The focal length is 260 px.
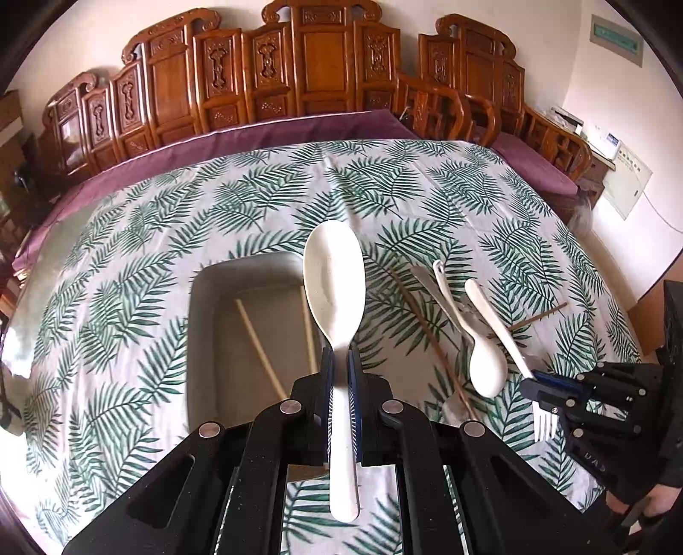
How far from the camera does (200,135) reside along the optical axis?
0.875 meters

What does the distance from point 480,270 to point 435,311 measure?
0.106m

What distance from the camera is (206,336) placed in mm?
241

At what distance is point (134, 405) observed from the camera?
20.2cm

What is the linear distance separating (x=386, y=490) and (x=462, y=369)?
0.468 feet

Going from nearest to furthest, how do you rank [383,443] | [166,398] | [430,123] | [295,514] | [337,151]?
[383,443] → [295,514] → [166,398] → [337,151] → [430,123]

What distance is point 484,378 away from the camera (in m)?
0.220

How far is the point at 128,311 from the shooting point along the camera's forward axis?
27.0cm

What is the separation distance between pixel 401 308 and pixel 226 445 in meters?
0.247

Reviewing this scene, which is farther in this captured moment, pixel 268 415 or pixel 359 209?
pixel 359 209

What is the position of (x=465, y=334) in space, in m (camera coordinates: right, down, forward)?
(0.139, 0.049, 0.268)

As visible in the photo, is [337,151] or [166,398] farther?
[337,151]

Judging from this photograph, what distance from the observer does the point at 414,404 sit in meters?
0.225

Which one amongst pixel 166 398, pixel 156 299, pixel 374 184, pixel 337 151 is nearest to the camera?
pixel 166 398

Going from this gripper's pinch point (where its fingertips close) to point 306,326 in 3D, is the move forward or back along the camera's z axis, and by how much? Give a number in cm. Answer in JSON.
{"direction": "forward", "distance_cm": 13.6}

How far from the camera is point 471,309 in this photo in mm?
286

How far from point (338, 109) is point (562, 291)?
1.109m

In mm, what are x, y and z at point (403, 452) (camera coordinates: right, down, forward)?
(17, 44, 60)

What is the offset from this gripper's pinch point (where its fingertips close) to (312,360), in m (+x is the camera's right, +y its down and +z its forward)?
(-0.027, 0.032, 0.114)

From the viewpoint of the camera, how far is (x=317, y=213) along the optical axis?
376mm

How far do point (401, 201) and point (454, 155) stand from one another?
28.5cm

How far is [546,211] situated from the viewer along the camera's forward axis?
43.5 cm

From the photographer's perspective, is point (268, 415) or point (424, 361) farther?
point (424, 361)

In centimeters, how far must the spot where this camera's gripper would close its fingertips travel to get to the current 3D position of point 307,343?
13.1

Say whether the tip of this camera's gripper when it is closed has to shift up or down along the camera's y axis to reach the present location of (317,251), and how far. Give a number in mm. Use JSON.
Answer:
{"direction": "up", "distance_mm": 56}

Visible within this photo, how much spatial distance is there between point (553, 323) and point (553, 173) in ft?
3.288

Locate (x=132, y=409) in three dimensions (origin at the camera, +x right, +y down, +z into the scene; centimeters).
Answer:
(-23.1, 13.1, 19.9)
